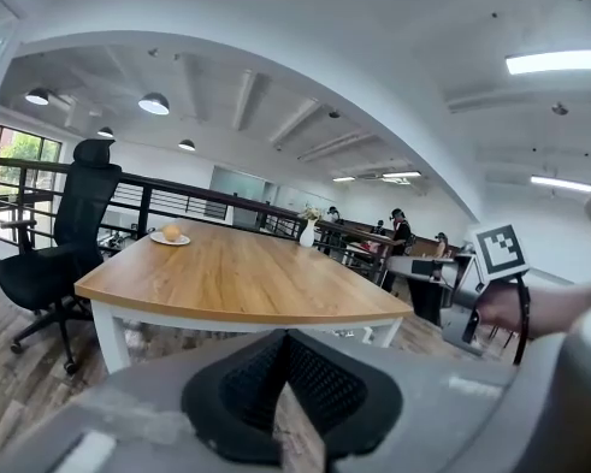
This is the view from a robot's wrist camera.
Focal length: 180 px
Which is closer to where the photo was taken from, point (240, 290) or point (148, 281)? Answer: point (148, 281)
Let me know the depth of point (207, 312). Answer: roughly 0.317 meters
Estimate how far from the lens the food is. Answer: roughly 0.573 meters
